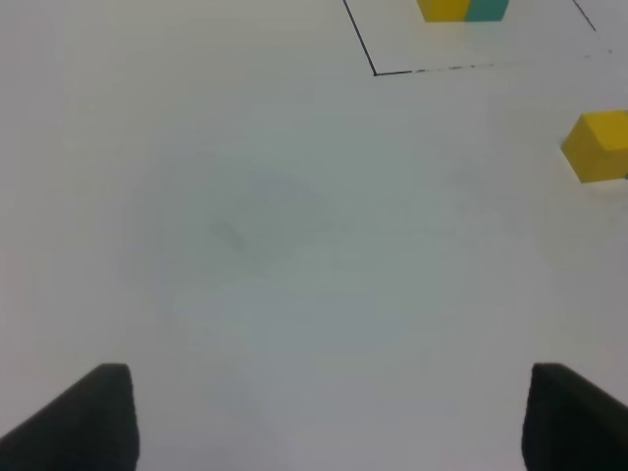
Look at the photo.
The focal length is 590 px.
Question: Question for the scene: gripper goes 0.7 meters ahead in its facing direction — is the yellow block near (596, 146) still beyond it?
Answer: No.

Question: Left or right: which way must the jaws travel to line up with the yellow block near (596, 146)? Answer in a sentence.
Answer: To grasp the yellow block near (596, 146), the jaws have to slide right.

